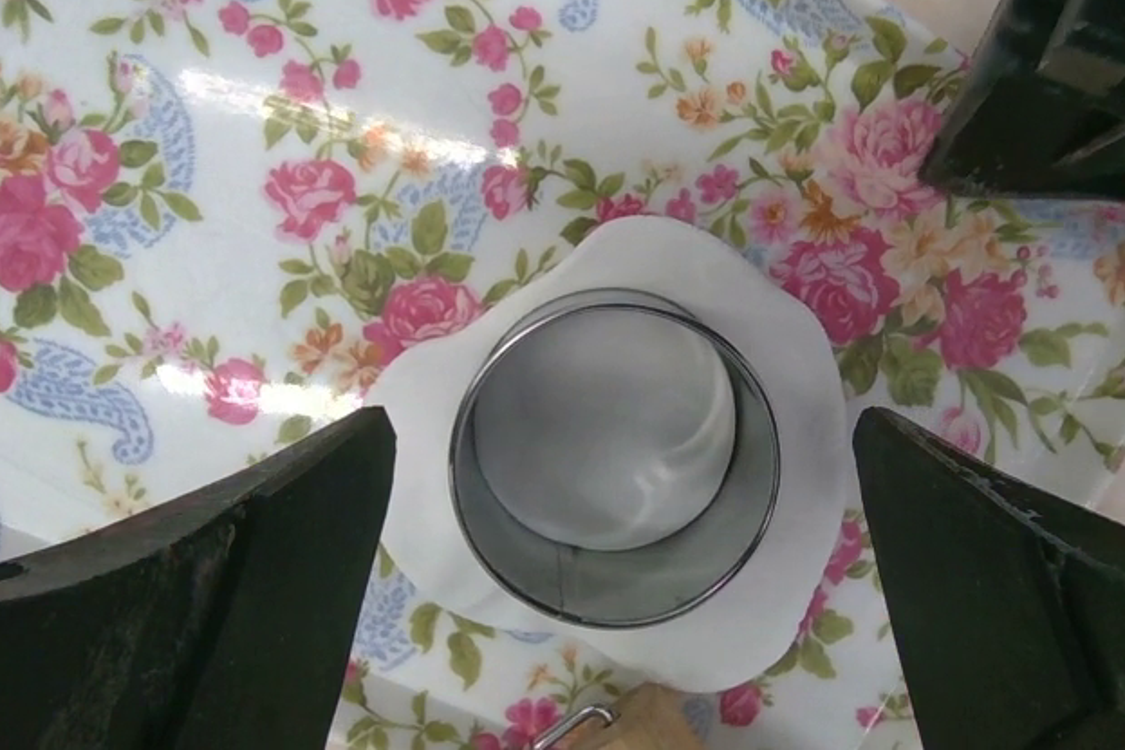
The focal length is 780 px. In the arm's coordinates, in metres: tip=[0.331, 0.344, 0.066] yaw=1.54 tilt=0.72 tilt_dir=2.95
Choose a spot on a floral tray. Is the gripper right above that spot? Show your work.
Floral tray: pixel (275, 107)
Where the gripper would land: (604, 380)
Offset right in the picture ≈ -0.073 m
Offset up in the picture ≈ 0.063 m
Picture right, in the arm's axes = (cos(yaw), sin(yaw)) = (cos(1.54), sin(1.54)) = (0.031, 1.000)
Picture up, in the arm's axes = (-sin(yaw), cos(yaw)) = (-1.000, 0.031)
Move = offset right × picture right + offset up × picture up = -0.073 × (0.031, 1.000) + 0.063 × (-1.000, 0.031) = (-0.065, -0.071) m
New position = tip + move = (0.331, 0.344) + (-0.065, -0.071) = (0.266, 0.273) m
Distance to move = √((-0.065)² + (-0.071)²) = 0.096 m
Lined up (within 0.02 m)? 0.096 ≥ 0.02, so no
